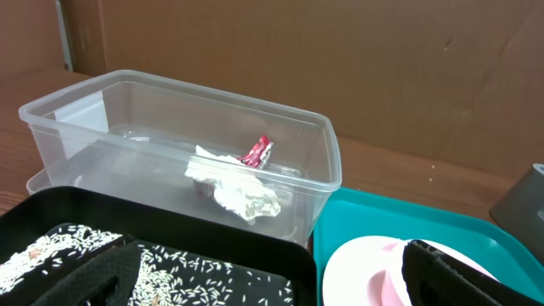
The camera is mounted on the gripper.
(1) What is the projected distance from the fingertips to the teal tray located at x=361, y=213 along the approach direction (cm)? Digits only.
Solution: 24.6
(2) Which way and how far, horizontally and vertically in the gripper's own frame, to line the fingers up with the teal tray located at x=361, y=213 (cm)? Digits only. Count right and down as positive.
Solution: [12.7, 17.8]
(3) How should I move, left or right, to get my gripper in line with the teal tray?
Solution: right
